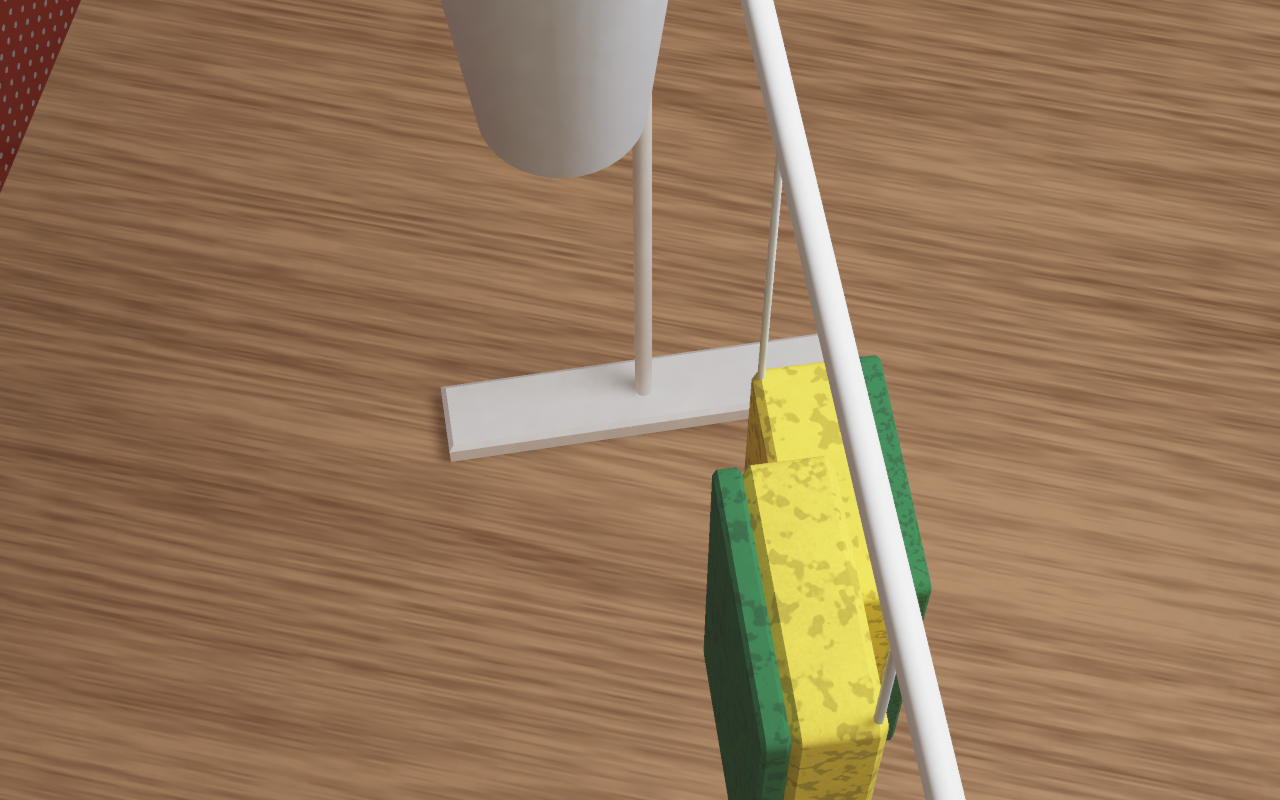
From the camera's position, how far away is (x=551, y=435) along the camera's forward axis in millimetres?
906

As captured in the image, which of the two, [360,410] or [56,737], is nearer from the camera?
[56,737]

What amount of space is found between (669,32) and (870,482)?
0.63 metres

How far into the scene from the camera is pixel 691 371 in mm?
918

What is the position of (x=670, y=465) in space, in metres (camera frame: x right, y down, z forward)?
(0.012, 0.026, 0.911)

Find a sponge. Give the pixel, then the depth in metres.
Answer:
(789, 638), 0.451 metres

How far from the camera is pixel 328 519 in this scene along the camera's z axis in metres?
0.90

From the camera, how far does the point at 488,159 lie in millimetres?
983

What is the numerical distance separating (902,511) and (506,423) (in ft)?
1.30

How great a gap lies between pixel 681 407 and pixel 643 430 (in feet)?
0.06

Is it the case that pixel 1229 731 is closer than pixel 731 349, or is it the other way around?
pixel 1229 731

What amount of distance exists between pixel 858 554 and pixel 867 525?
11.6 centimetres

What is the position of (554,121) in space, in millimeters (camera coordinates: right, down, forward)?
(-22, -71, 581)

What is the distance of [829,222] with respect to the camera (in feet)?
3.17

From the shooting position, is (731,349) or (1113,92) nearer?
(731,349)

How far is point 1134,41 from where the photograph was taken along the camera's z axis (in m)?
1.01

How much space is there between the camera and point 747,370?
918 millimetres

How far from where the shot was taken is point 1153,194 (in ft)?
3.19
